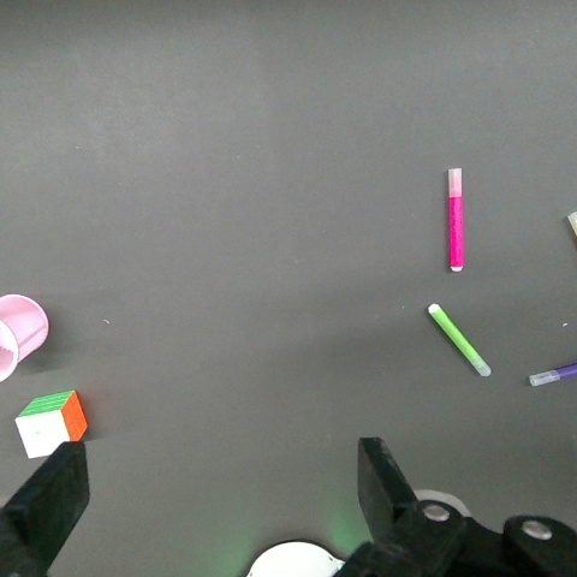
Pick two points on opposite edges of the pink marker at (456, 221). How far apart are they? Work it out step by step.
Real size ≈ 13.1 cm
Edge pixels: (455, 168), (457, 271)
Size in the image = √((457 - 455)² + (271 - 168)²) = 103 px
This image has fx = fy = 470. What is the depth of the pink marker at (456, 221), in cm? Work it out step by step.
Depth = focal length × real size / size in the image = 470 × 13.1 / 103 = 59.8 cm
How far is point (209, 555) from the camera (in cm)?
72.1
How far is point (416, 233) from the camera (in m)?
0.606
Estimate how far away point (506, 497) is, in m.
0.704
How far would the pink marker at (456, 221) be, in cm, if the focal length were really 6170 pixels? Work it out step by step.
Depth = focal length × real size / size in the image = 6170 × 13.1 / 103 = 784.7 cm
